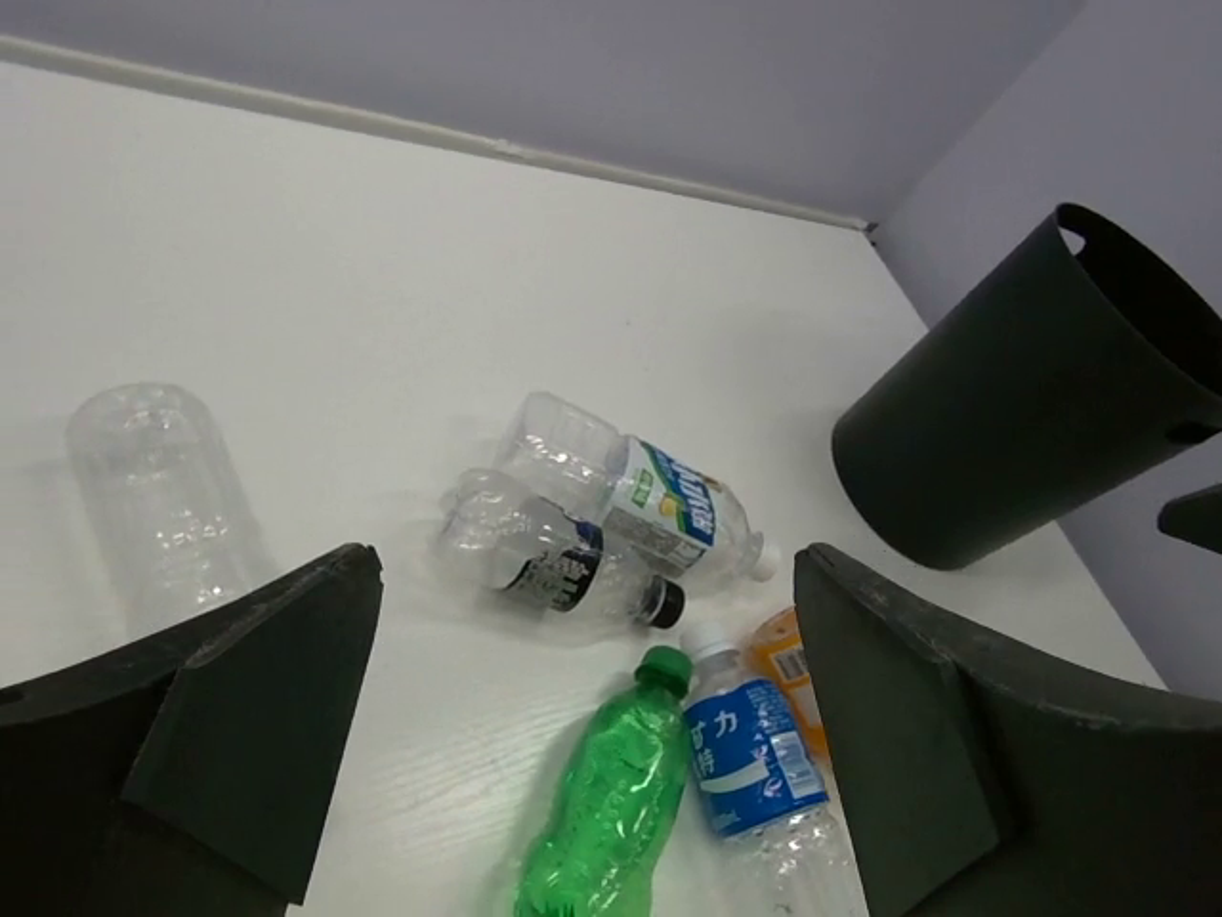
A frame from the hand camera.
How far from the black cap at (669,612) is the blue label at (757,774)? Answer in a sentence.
The distance separating the blue label at (757,774) and the black cap at (669,612) is roughly 10.6 cm.

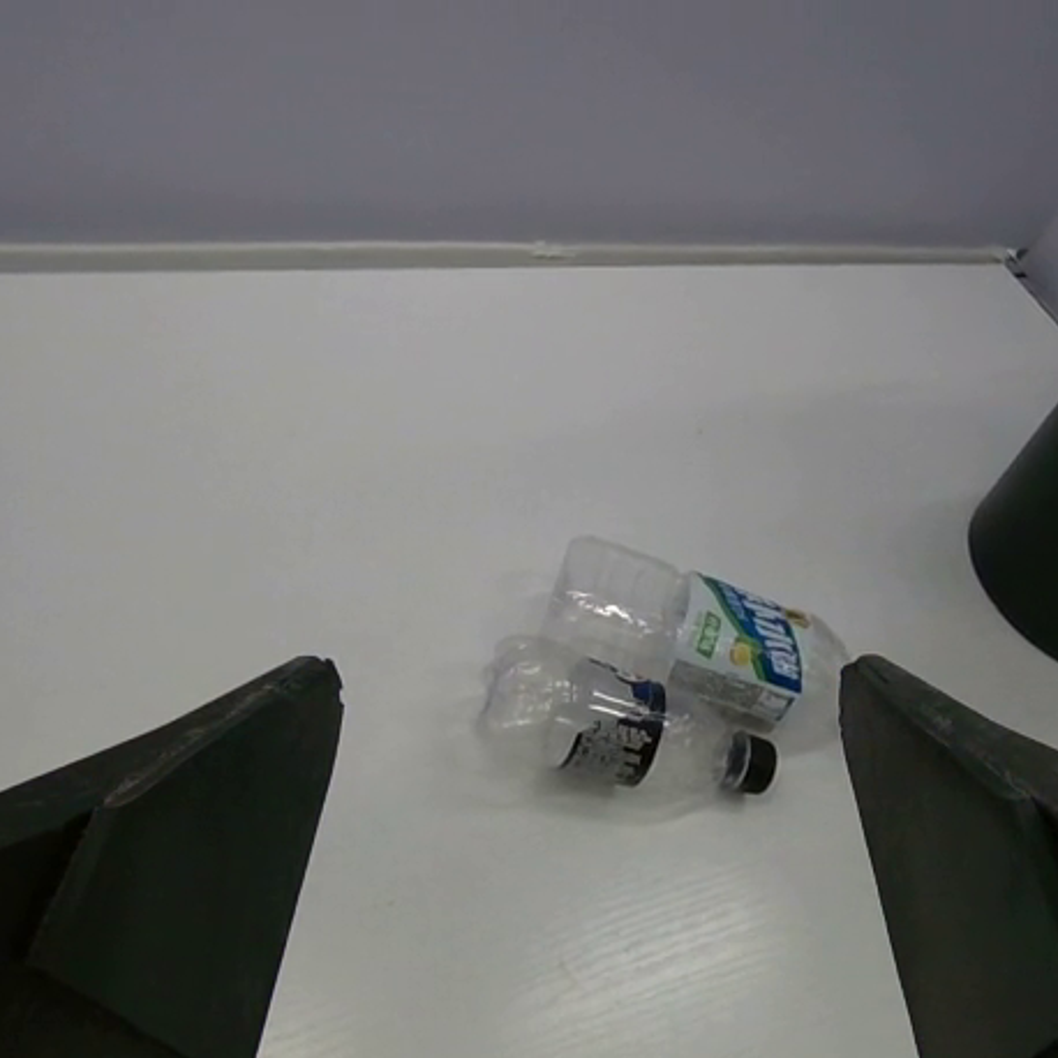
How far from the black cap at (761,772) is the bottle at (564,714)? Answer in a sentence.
The distance separating the bottle at (564,714) and the black cap at (761,772) is roughly 11.4 cm.

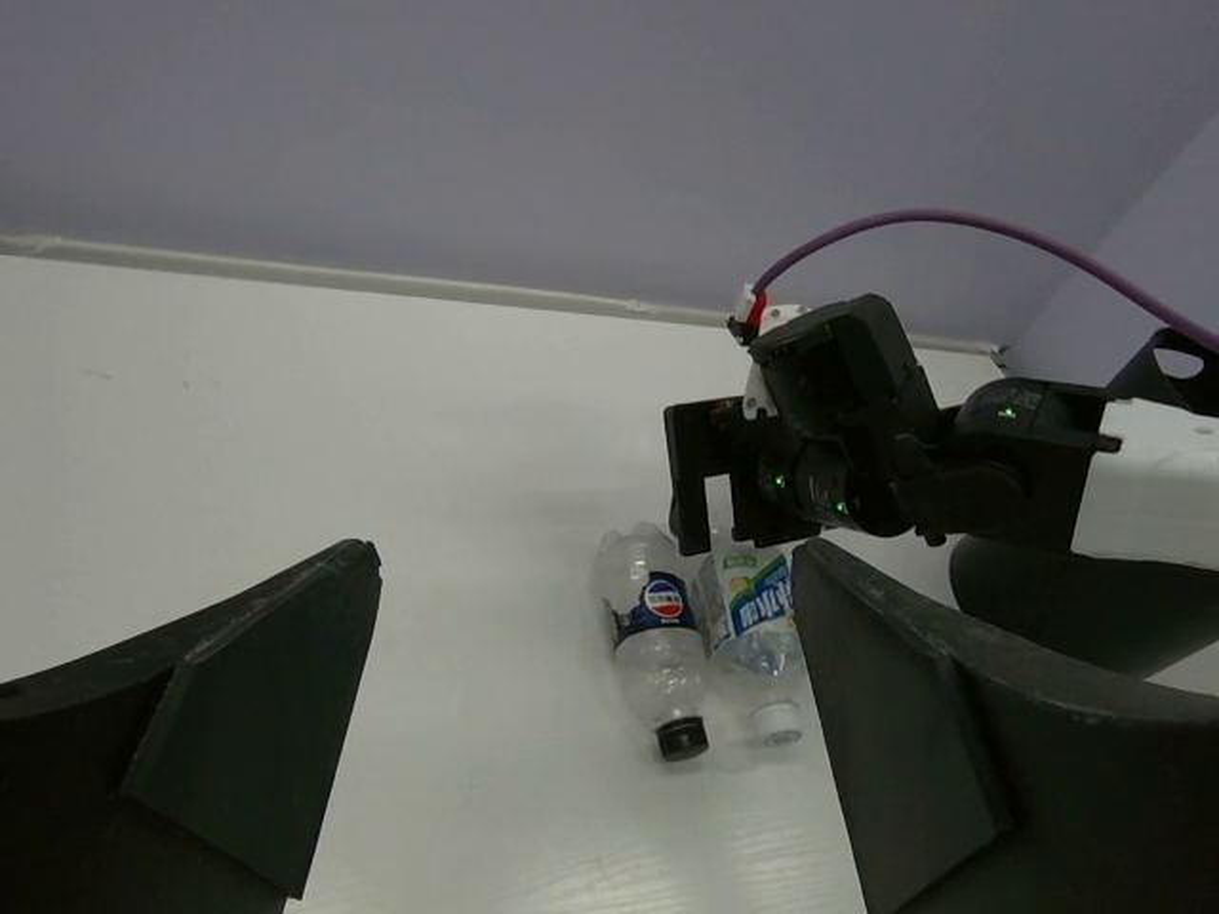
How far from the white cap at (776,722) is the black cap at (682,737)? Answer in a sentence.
The distance separating the black cap at (682,737) and the white cap at (776,722) is roughly 7.1 cm.

